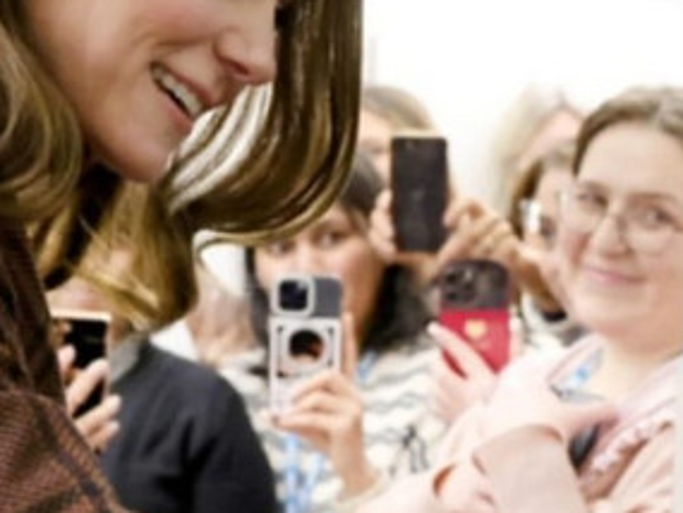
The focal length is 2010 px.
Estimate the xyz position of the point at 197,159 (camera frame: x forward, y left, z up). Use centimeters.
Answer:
(181, 13, 9)

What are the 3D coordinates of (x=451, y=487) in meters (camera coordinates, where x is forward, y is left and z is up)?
(2.55, -0.14, -0.29)

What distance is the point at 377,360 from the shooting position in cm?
333

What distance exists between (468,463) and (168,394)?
27.5 inches

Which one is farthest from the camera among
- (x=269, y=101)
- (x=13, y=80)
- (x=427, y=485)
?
(x=427, y=485)

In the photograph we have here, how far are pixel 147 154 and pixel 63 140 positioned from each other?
0.36 ft

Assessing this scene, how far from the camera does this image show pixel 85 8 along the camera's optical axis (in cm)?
139

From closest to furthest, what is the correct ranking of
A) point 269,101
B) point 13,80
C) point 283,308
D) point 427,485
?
point 13,80 → point 269,101 → point 427,485 → point 283,308

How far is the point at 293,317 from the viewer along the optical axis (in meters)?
3.16

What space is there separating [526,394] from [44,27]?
4.15 feet

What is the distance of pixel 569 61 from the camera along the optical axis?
5083 mm

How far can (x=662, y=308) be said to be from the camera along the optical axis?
2.68 meters

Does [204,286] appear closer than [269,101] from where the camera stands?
No

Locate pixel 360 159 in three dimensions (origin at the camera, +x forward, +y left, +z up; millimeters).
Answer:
(3507, -34, 170)

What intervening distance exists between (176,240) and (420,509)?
90cm

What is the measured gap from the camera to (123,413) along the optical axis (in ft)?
10.2

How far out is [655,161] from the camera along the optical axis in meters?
2.74

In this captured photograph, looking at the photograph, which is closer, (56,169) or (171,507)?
(56,169)

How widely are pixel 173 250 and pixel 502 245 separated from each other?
5.14 ft

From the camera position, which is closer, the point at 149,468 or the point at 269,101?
the point at 269,101

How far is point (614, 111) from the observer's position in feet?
9.21

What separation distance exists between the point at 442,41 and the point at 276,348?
197 cm

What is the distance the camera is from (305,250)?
3402mm
